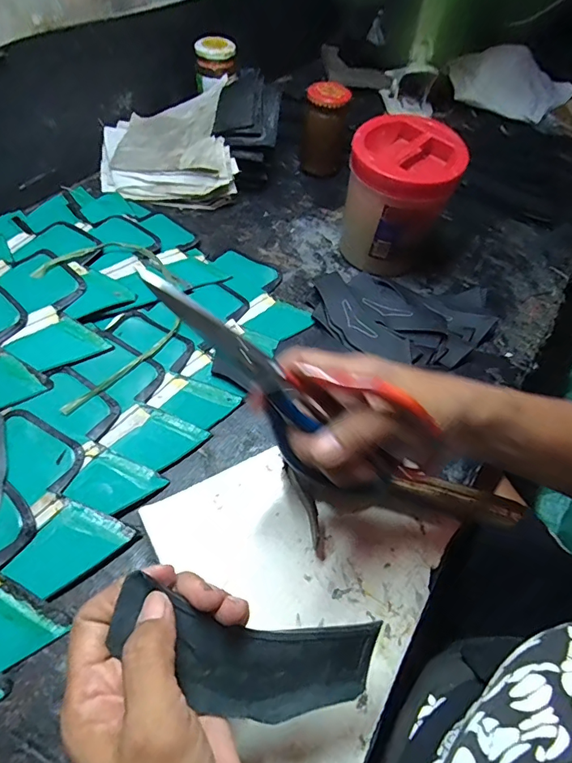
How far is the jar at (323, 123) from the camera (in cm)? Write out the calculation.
Edge pixels: (330, 81), (320, 177)
Real span ≈ 13.6 cm
Apparent span = √((330 - 320)² + (177 - 81)²) = 97 px
Focal length ≈ 450 px
Distance = focal length · real span / apparent span = 450 · 13.6 / 97 = 63.1 cm
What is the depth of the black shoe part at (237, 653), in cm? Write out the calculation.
Edge pixels: (108, 629), (366, 685)
Real span ≈ 13.2 cm
Apparent span = √((366 - 108)² + (685 - 629)²) = 264 px
Distance = focal length · real span / apparent span = 450 · 13.2 / 264 = 22.5 cm
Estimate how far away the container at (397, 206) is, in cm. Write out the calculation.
Edge pixels: (398, 114), (398, 276)
Real span ≈ 18.7 cm
Apparent span = 276 - 114 = 162 px
Distance = focal length · real span / apparent span = 450 · 18.7 / 162 = 51.9 cm
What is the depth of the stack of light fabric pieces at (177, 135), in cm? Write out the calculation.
Edge pixels: (100, 167), (238, 168)
Real span ≈ 19.1 cm
Apparent span = √((238 - 100)² + (168 - 167)²) = 138 px
Distance = focal length · real span / apparent span = 450 · 19.1 / 138 = 62.3 cm
